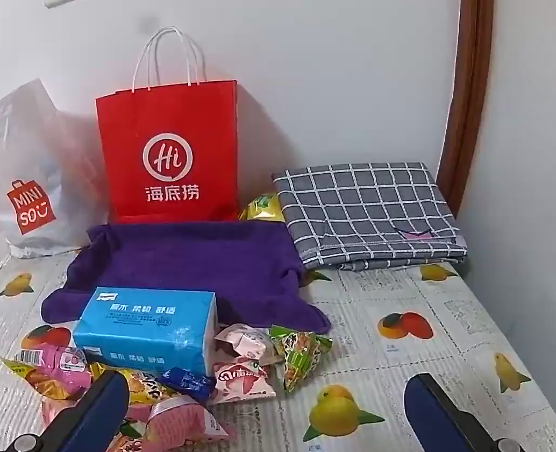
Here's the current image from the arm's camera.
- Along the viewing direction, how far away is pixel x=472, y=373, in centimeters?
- Approximately 32.9cm.
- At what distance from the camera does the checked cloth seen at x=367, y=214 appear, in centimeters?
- I'd say 59.7cm.
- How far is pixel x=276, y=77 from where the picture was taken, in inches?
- About 22.8in from the camera.
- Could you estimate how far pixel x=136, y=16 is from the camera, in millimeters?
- Maybe 477mm.
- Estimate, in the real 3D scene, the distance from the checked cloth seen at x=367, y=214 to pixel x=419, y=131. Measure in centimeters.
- Somewhere around 24.4cm.
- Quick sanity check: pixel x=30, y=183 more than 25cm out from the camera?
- yes
